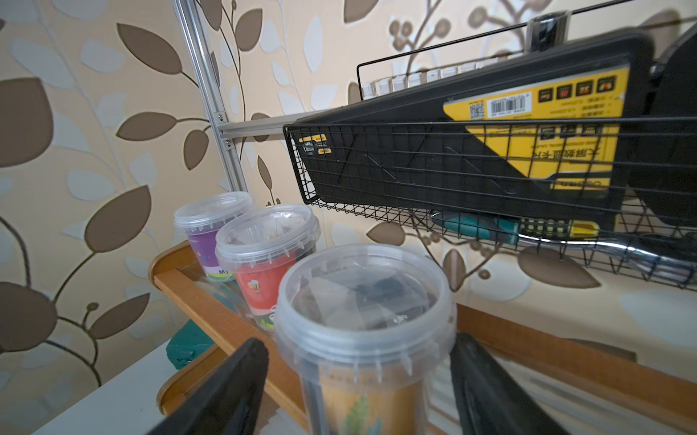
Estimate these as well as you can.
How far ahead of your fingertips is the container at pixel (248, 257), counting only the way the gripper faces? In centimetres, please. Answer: about 5.5 cm
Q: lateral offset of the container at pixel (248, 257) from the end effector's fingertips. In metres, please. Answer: left: 0.064 m
